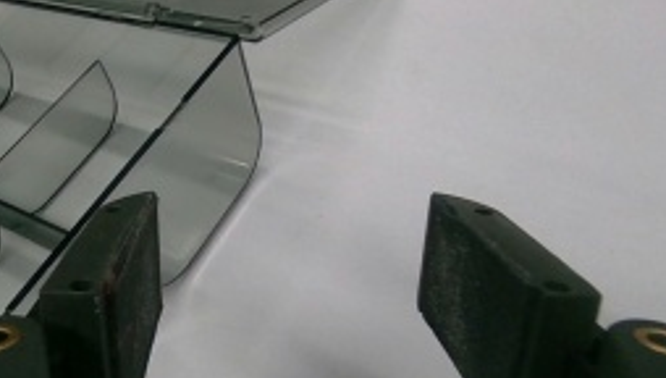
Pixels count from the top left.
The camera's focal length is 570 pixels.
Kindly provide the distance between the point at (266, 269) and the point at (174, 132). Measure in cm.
4.6 cm
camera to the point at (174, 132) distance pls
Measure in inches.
I'd estimate 5.1 in.
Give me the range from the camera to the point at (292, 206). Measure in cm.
About 16.6 cm.
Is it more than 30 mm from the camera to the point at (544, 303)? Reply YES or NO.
YES
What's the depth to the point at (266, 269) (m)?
It's 0.154 m away.
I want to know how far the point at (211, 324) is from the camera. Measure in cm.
Looks like 14.5 cm.
